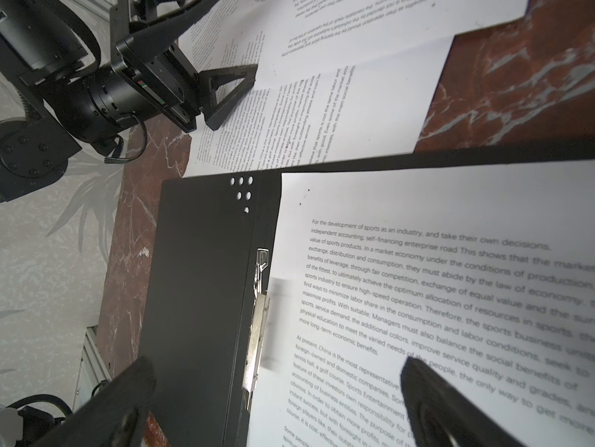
Is the spot at pixel (452, 417) nearer to the camera than the spot at pixel (172, 282), or the other way round? Tell me briefly. It's the spot at pixel (452, 417).
Which one's further back, the spot at pixel (288, 329) or the spot at pixel (528, 79)? Tell me briefly. The spot at pixel (288, 329) is further away.
Where along the depth axis is the spot at pixel (300, 430), counting from the camera? Tell me briefly. 7.1 inches, roughly.
Taking depth into account, what's the distance between the spot at pixel (164, 303) and the spot at pixel (528, 79)? Tell me briefly. It comes to 15.8 inches.
the camera and the spot at pixel (164, 303) less than 31 inches apart? Return a boolean. true
Check whether the distance from the camera to the spot at pixel (198, 280) is below 5 inches. Return a boolean. false
